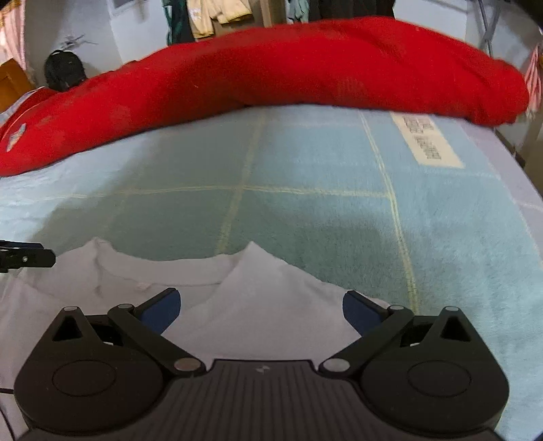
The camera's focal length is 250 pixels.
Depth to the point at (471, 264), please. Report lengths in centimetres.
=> 16.0 centimetres.
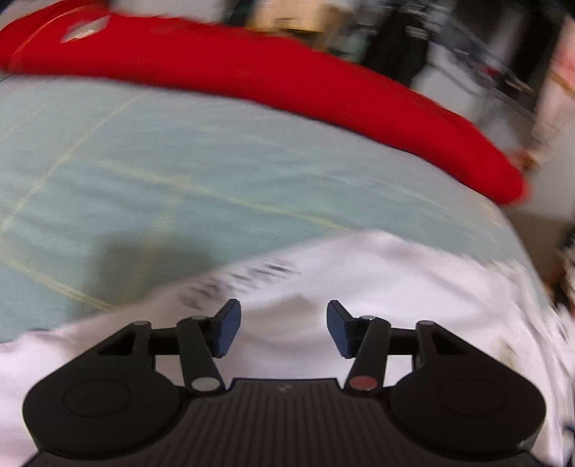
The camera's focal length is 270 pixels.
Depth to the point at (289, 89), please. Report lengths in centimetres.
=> 44.5 centimetres.
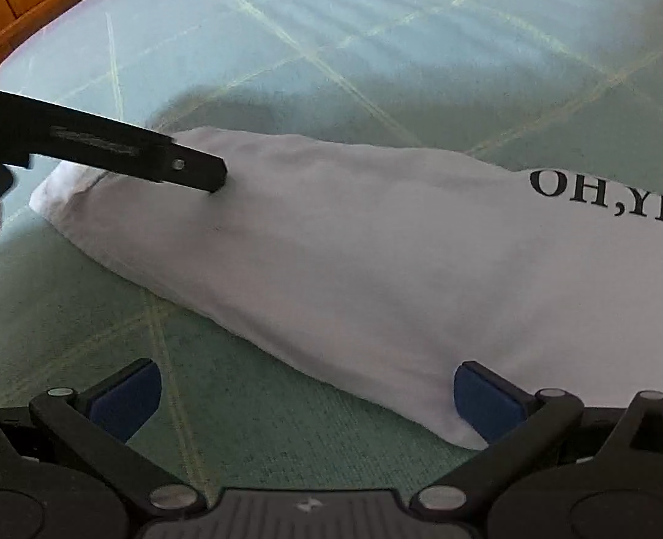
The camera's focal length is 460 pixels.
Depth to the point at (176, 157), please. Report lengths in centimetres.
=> 19.6 centimetres.
